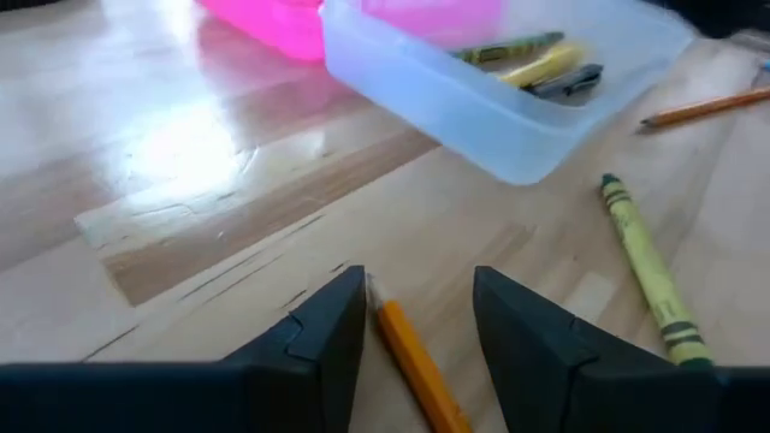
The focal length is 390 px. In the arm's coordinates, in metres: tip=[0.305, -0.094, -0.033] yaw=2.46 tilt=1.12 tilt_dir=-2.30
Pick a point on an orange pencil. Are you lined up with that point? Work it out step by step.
Orange pencil: at (434, 385)
Going straight down, the gripper lands at: (417, 310)
Gap right in the picture ~ 0.002 m
Gap up in the picture ~ -0.024 m
Picture right, in the arm's axes = (cos(yaw), sin(yaw)) = (cos(2.46), sin(2.46)) = (-0.777, 0.630)
Picture up, in the arm's axes = (-sin(yaw), cos(yaw)) = (-0.630, -0.777)
Move = gap right * picture right + gap up * picture up = 0.002 * (-0.777, 0.630) + (-0.024) * (-0.630, -0.777) = (0.014, 0.020) m
New position = tip + move = (0.305, -0.094) + (0.014, 0.020) = (0.319, -0.074) m
Distance to move = sqrt(0.014**2 + 0.020**2) = 0.024 m
Lined up (within 0.02 m)? 0.024 >= 0.02, so no
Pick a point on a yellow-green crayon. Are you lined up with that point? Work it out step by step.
Yellow-green crayon: at (688, 354)
Going straight down, the gripper lands at: (417, 310)
Gap right in the picture ~ 0.076 m
Gap up in the picture ~ -0.013 m
Picture right, in the arm's axes = (cos(yaw), sin(yaw)) = (cos(2.46), sin(2.46)) = (-0.777, 0.630)
Picture up, in the arm's axes = (-sin(yaw), cos(yaw)) = (-0.630, -0.777)
Move = gap right * picture right + gap up * picture up = 0.076 * (-0.777, 0.630) + (-0.013) * (-0.630, -0.777) = (-0.051, 0.058) m
New position = tip + move = (0.305, -0.094) + (-0.051, 0.058) = (0.254, -0.036) m
Distance to move = sqrt((-0.051)**2 + 0.058**2) = 0.077 m
Lined up (within 0.02 m)? 0.077 >= 0.02, so no
